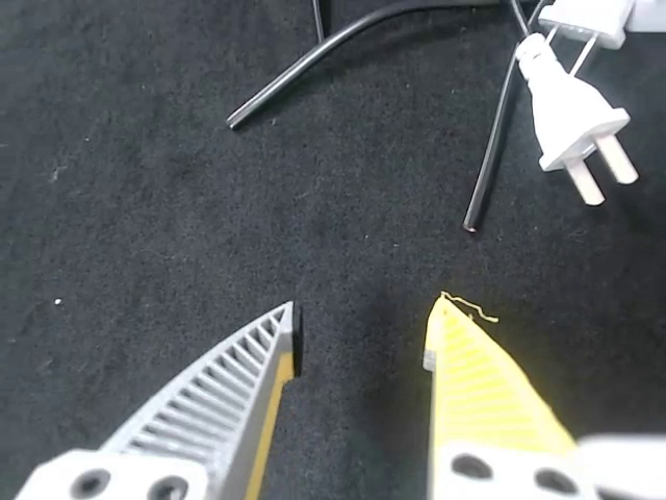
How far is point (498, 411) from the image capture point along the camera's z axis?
89 mm

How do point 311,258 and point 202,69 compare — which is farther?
point 202,69

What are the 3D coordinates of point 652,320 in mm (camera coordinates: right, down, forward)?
(91, 21, 130)

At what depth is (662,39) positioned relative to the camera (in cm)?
14.5

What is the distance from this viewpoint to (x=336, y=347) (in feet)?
0.48

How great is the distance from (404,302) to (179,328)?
0.07 m

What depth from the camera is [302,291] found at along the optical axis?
0.501ft

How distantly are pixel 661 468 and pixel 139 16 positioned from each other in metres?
0.23

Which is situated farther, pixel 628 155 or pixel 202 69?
pixel 202 69

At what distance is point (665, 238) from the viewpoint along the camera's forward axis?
13.4 cm

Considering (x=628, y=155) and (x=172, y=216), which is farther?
(x=172, y=216)

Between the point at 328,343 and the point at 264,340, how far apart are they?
0.132ft

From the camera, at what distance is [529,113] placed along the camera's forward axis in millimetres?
148

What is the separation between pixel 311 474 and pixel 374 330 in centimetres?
4.6

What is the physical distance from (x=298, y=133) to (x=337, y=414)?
9.3 cm

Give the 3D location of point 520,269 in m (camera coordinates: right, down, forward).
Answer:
(0.059, 0.008, 0.140)

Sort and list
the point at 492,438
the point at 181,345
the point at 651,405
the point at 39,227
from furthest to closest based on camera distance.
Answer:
the point at 39,227 → the point at 181,345 → the point at 651,405 → the point at 492,438

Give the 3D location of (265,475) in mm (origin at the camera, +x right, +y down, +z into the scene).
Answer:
(-17, 70, 144)

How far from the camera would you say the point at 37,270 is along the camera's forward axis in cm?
17.5

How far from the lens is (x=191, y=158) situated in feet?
0.56

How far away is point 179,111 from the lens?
0.577 feet

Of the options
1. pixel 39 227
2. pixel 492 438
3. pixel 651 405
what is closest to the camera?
pixel 492 438

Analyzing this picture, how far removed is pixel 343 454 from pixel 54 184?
143 millimetres
